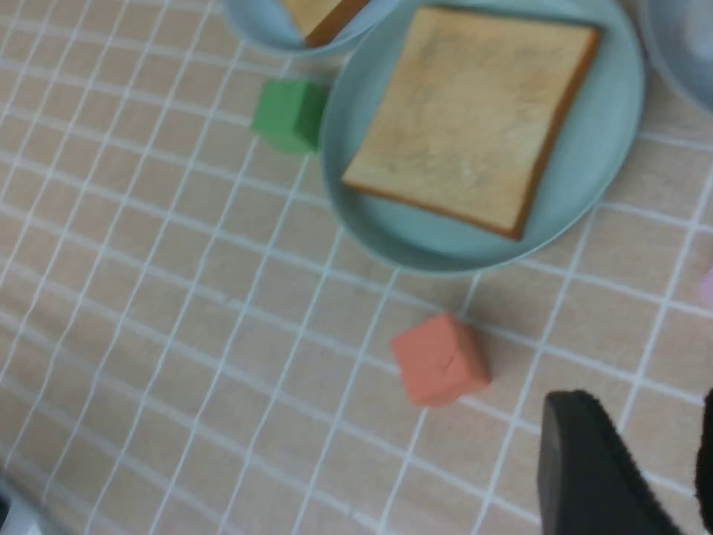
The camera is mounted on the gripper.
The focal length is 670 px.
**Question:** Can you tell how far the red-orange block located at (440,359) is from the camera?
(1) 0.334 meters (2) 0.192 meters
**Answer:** 1

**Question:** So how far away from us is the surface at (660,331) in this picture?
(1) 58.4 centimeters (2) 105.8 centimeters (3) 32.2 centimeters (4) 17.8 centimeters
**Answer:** 3

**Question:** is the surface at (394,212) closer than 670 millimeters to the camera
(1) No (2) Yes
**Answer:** 2

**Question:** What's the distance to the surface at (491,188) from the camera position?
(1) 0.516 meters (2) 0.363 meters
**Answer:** 2

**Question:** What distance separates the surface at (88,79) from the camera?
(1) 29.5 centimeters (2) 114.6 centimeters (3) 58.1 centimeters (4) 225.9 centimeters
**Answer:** 3

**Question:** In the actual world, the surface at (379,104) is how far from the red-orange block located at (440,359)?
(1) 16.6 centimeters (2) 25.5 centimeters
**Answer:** 1

